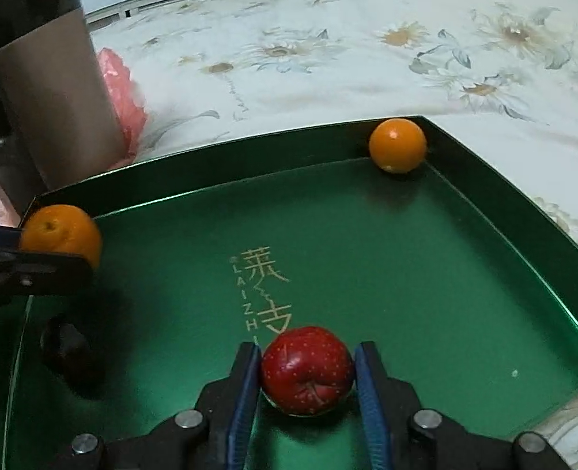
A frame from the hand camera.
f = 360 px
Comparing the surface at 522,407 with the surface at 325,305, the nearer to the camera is the surface at 522,407.
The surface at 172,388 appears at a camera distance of five inches.
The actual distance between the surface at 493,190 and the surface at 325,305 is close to five inches.
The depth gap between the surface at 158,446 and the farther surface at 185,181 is seven inches.
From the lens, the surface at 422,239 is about seven inches away.
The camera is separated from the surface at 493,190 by eight inches.
